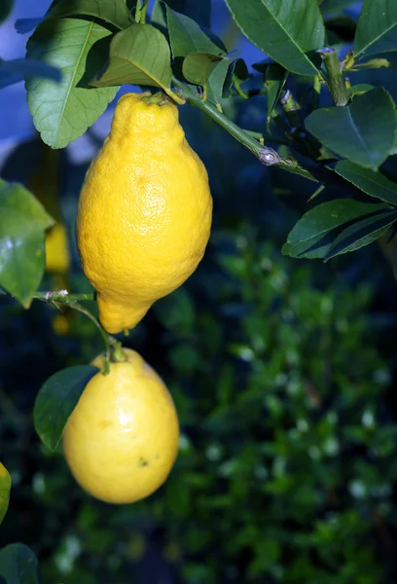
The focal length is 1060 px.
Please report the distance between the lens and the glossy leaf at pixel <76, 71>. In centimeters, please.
49.5 cm.
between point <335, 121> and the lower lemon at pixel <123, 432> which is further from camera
The lower lemon at pixel <123, 432>.
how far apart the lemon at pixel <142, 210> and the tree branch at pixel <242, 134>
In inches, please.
2.3 in.
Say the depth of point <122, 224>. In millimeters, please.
485 mm.
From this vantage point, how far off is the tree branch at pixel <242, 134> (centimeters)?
48.6 cm.
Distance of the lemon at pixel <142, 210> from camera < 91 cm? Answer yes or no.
Yes.
